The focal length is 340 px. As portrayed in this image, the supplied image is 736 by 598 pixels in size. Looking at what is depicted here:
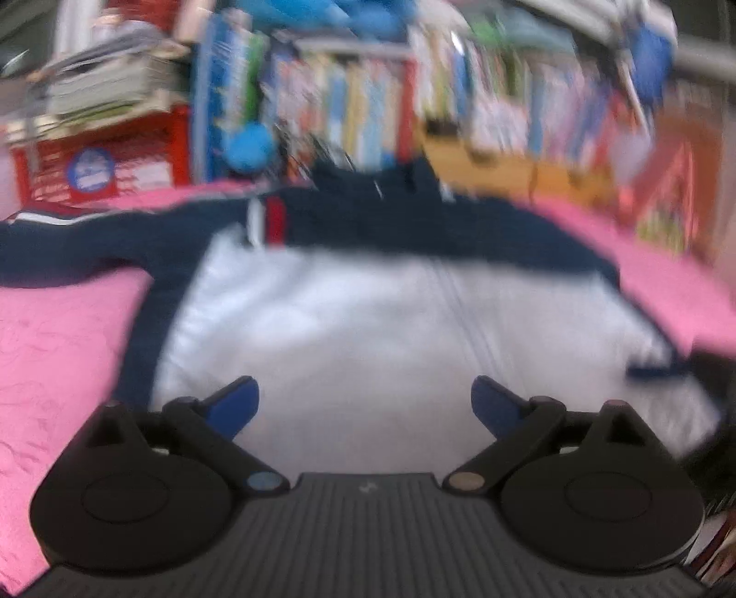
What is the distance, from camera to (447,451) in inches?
5.83

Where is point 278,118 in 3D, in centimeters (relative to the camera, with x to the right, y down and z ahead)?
(-14.1, -28.3, 47.6)

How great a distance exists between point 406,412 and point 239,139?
44.2cm

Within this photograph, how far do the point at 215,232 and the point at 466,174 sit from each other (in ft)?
1.431

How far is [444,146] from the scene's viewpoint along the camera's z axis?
527 mm

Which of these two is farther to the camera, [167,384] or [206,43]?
[206,43]

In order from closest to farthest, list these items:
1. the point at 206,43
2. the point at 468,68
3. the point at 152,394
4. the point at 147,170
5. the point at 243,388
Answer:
1. the point at 243,388
2. the point at 152,394
3. the point at 206,43
4. the point at 147,170
5. the point at 468,68

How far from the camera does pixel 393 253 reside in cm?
29.8

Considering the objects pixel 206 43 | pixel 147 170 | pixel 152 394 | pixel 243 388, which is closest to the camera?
pixel 243 388

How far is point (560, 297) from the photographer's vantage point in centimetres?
27.4

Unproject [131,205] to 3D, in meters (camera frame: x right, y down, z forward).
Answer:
(-0.349, -0.138, 0.407)

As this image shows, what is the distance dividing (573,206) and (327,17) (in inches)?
22.85

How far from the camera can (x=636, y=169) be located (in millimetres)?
544

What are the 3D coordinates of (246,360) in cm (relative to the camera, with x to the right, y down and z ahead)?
(-6.8, 3.4, 18.2)

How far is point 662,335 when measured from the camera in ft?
0.780

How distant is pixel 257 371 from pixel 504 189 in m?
0.569

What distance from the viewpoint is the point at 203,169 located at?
462 mm

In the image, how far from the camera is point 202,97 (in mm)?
401

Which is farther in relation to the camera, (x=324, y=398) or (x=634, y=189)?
(x=634, y=189)

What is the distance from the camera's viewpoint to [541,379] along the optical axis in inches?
7.64

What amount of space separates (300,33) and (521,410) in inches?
22.36

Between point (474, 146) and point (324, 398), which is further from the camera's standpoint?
point (474, 146)

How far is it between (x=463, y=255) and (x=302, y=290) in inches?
6.10
